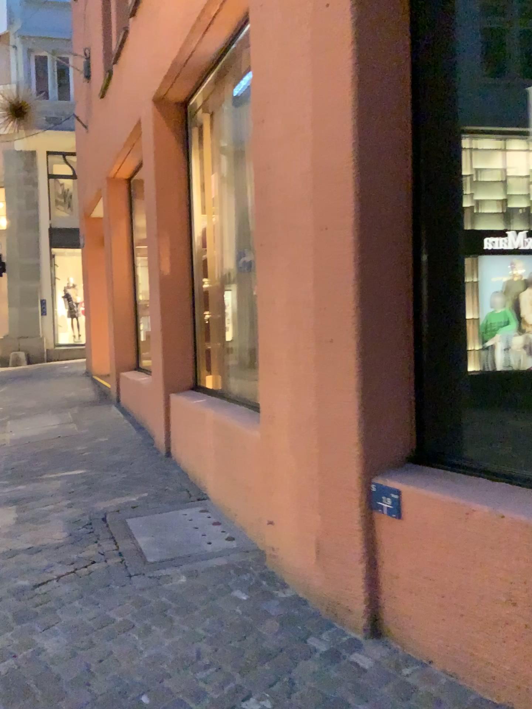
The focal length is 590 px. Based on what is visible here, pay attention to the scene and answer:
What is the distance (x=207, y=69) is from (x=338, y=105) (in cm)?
277

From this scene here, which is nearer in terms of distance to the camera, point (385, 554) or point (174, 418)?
point (385, 554)

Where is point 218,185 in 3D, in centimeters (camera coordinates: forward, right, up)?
(493, -39, 135)

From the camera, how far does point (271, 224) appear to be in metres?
2.82

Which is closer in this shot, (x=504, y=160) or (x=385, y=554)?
(x=504, y=160)

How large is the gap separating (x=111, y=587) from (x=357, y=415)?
5.08ft

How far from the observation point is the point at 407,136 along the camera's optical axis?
240cm

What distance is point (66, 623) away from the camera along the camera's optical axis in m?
2.59

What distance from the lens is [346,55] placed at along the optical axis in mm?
2254

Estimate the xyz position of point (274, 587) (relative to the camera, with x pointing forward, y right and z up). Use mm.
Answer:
(2805, 45, -1148)

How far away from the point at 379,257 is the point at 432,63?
2.58 feet

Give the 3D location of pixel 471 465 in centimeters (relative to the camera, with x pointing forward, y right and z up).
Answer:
(224, 79, -45)

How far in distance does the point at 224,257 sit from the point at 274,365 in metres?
2.19

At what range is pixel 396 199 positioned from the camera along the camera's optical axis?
2.38 meters

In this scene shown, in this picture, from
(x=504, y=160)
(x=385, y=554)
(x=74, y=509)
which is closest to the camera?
(x=504, y=160)

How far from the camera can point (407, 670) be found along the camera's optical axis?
2.11 m

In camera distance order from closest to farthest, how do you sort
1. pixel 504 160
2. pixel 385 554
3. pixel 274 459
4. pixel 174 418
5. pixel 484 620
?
pixel 484 620 → pixel 504 160 → pixel 385 554 → pixel 274 459 → pixel 174 418

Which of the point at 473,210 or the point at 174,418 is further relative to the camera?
the point at 174,418

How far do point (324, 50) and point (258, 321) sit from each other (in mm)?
1269

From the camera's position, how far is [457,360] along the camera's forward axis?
7.62 ft

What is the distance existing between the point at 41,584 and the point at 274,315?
178 cm

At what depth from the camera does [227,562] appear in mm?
3100

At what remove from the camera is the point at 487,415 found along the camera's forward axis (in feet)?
7.28
